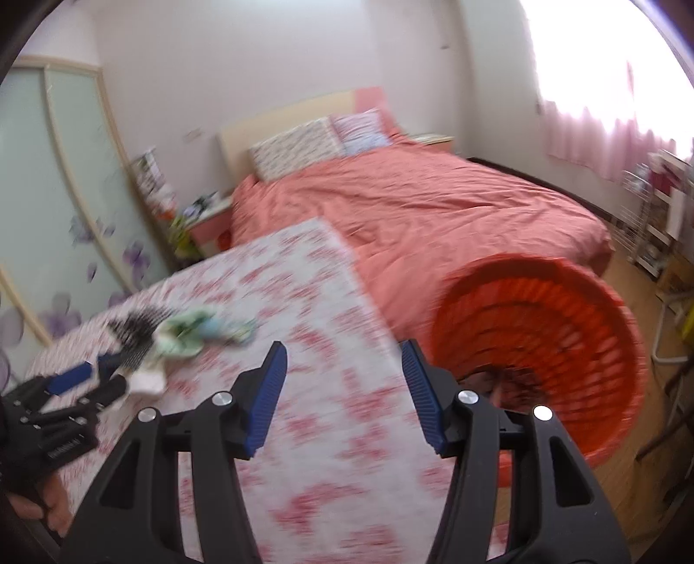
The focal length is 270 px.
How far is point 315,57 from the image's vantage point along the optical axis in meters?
1.687

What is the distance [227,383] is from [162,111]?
2.444m

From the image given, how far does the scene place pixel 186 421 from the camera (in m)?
0.065

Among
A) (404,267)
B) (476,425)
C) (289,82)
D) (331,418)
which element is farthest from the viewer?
(289,82)

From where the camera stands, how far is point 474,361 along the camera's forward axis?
0.400 metres

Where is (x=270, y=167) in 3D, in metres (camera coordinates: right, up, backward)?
(-0.563, 0.874, -1.830)

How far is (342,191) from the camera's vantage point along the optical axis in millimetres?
1349

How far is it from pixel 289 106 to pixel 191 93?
88.3 centimetres

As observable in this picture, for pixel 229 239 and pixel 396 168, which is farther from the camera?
pixel 229 239

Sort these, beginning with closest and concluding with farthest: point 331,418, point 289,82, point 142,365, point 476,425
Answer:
point 476,425
point 331,418
point 142,365
point 289,82

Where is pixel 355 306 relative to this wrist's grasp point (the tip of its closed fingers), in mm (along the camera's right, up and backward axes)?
(10, 11, -161)

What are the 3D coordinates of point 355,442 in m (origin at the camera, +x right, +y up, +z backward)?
(0.007, -0.120, -0.175)

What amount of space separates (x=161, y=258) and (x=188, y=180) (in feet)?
2.420

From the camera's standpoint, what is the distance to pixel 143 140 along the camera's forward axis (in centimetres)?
154.9

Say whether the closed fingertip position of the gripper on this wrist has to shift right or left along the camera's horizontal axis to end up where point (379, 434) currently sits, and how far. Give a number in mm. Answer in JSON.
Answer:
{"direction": "right", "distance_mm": 24}

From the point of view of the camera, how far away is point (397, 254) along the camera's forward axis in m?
0.784

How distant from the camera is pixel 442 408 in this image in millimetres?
72

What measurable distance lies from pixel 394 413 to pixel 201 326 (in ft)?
0.807

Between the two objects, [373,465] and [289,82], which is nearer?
[373,465]

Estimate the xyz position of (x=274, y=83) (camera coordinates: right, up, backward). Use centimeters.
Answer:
(-59.4, 168.3, -172.1)

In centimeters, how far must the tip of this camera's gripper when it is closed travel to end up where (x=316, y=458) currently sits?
10.7

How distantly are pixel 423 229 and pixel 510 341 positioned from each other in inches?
22.73

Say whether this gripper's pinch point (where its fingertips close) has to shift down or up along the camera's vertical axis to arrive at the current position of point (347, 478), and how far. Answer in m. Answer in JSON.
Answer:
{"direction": "down", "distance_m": 0.103}

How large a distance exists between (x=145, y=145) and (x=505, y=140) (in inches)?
136.39

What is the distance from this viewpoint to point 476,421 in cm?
6.2

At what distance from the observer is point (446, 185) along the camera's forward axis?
1.152 metres

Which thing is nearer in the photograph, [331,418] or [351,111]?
[331,418]
